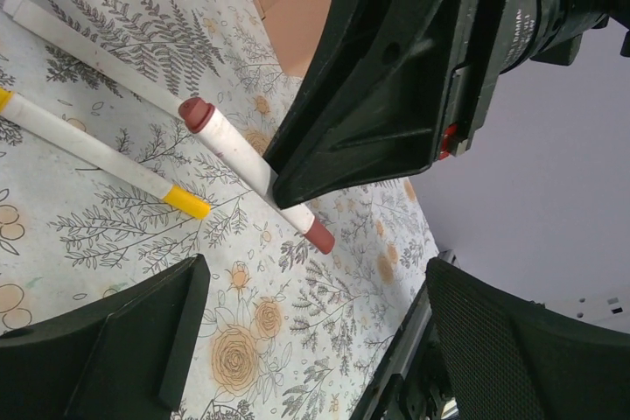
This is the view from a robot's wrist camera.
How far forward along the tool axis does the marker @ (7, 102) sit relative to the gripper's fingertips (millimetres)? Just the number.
66
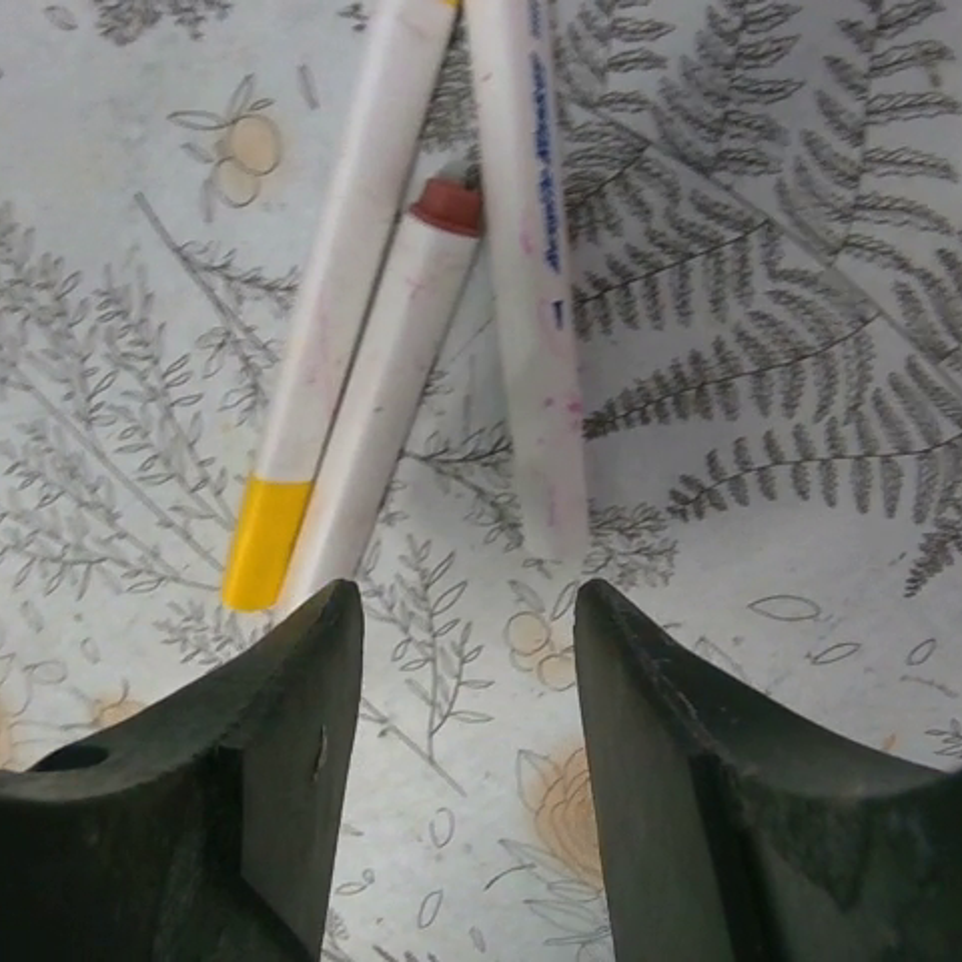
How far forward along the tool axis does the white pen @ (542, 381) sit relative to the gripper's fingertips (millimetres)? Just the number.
26
